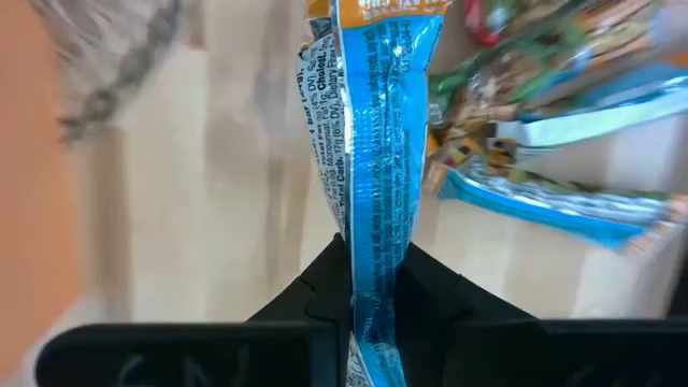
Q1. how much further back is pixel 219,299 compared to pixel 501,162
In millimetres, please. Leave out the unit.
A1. 31

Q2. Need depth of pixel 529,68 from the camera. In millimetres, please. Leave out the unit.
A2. 156

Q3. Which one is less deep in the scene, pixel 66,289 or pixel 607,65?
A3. pixel 607,65

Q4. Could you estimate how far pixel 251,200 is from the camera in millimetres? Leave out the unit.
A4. 193

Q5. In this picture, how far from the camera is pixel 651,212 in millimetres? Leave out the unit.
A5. 171

